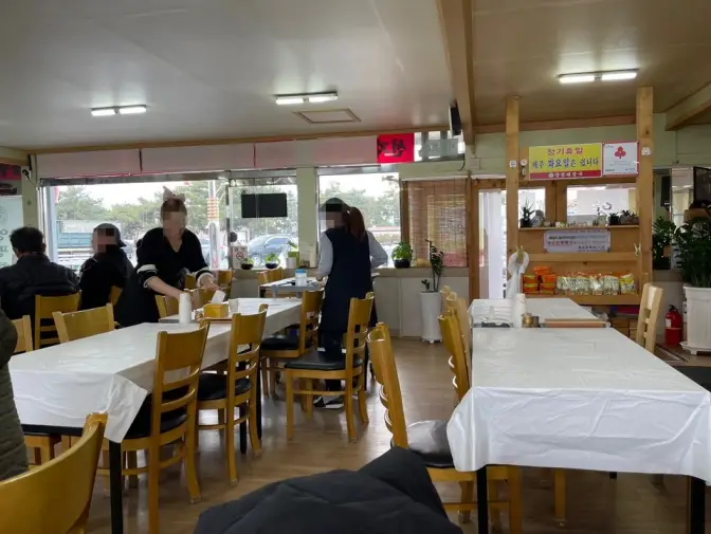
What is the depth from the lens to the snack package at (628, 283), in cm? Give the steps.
Opposite edges: (627, 273), (627, 294)
Physical size across the line of sight ~ 19.0 cm
Apparent size = 294 - 273 = 21 px
Focal length ~ 610 px
Depth = focal length * physical size / apparent size = 610 * 19.0 / 21 = 551.9 cm
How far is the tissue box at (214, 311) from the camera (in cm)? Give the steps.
Opposite edges: (203, 311), (229, 310)
Physical size across the line of sight ~ 16.4 cm
Apparent size = sqrt((229 - 203)**2 + (311 - 310)**2) = 26 px
Depth = focal length * physical size / apparent size = 610 * 16.4 / 26 = 384.8 cm
